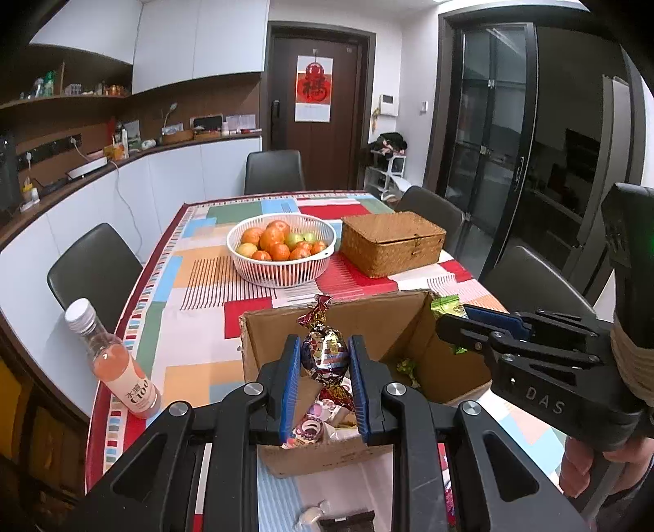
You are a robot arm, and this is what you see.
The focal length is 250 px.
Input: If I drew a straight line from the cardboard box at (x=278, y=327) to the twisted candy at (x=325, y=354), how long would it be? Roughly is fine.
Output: 17 cm
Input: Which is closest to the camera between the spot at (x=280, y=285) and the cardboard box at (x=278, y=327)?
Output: The cardboard box at (x=278, y=327)
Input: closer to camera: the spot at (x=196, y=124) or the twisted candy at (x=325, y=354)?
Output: The twisted candy at (x=325, y=354)
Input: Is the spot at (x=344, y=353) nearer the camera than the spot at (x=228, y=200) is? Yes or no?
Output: Yes
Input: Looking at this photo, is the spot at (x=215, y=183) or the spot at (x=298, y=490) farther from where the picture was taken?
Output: The spot at (x=215, y=183)
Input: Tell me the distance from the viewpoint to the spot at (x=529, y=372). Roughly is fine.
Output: 7 cm
